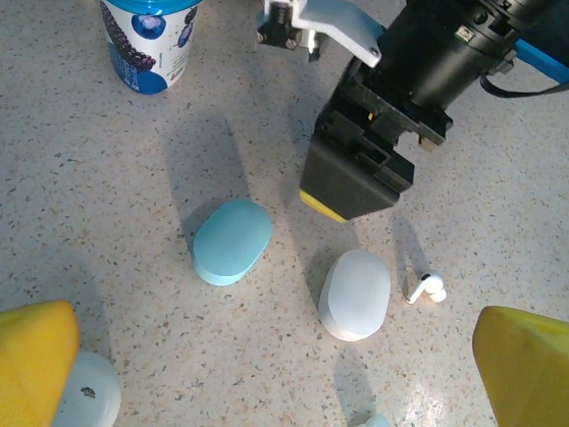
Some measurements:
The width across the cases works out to 4.2 cm.
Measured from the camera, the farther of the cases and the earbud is the earbud.
